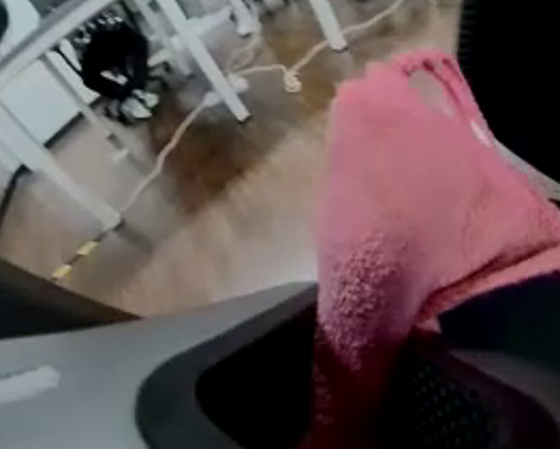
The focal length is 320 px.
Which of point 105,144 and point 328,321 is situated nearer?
point 328,321

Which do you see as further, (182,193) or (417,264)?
(182,193)

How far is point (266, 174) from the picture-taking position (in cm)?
110.1

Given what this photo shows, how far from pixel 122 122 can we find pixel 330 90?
171.0cm

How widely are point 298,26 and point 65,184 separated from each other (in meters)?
1.589

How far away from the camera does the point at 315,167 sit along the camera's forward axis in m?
0.999

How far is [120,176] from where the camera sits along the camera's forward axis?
5.578 ft

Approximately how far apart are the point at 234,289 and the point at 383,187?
850 mm

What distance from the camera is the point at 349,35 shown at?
1420mm

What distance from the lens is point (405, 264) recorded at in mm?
86

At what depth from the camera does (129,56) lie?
1.933m

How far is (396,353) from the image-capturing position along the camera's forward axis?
0.300 feet

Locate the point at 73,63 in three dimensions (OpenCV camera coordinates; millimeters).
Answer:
(-1568, -1060, 2057)

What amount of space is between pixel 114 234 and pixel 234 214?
638mm

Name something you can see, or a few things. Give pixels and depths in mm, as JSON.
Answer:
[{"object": "pink cloth", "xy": [411, 212], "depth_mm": 85}]

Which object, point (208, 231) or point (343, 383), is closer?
point (343, 383)

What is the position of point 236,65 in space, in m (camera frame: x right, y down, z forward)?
(-0.306, -0.962, 1.854)

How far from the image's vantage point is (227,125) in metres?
1.439
